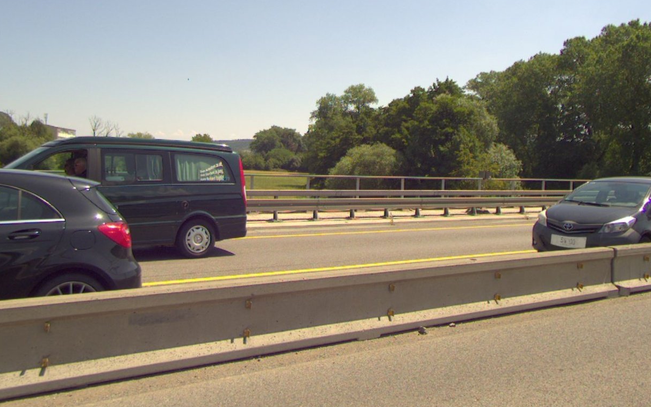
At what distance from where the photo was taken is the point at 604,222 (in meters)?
9.61

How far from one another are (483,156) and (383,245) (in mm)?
61706

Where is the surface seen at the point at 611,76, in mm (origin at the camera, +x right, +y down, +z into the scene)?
(42193, -18242, 82735)

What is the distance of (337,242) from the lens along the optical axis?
1065cm

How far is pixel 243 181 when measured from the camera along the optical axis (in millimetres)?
9222

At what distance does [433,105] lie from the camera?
7513 cm

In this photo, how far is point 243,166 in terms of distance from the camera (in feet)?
30.3

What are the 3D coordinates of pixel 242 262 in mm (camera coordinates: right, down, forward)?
(-1318, 883, 8317)

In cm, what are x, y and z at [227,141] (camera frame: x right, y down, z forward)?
(-172, -104, 907)

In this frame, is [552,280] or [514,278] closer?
[514,278]

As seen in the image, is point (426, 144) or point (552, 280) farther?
point (426, 144)

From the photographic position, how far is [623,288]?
7.39m

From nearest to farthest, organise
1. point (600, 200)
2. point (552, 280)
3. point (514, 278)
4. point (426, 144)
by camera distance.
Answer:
point (514, 278) → point (552, 280) → point (600, 200) → point (426, 144)

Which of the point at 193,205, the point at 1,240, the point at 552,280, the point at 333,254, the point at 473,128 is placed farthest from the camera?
the point at 473,128

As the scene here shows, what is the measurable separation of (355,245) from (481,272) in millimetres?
4801

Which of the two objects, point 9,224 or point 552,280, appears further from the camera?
point 552,280

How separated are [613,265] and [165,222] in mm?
5879

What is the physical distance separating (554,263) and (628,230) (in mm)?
3382

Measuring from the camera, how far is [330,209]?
16.8 meters

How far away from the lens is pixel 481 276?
19.3ft

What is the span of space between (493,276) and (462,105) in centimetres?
7002

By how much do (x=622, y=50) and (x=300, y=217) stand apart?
8218 cm

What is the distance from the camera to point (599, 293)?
7.06 meters
